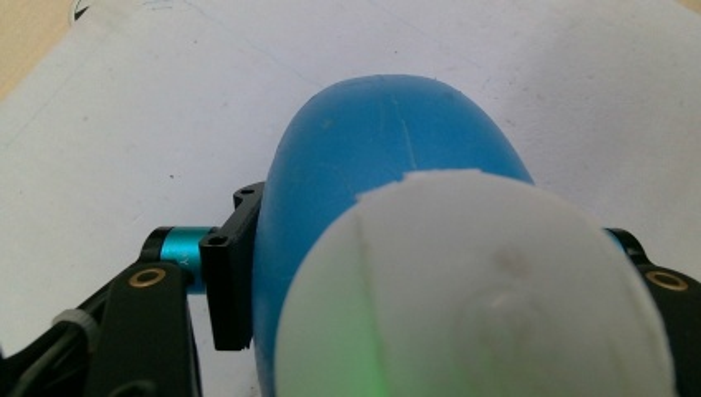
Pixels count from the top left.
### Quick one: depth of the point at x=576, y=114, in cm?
approximately 23.3 cm

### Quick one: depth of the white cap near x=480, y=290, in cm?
approximately 6.3 cm

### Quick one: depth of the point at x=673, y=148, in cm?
approximately 22.9 cm

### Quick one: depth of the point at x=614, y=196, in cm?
approximately 22.3 cm

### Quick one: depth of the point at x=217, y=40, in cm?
approximately 24.3 cm

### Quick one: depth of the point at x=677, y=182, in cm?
approximately 22.5 cm

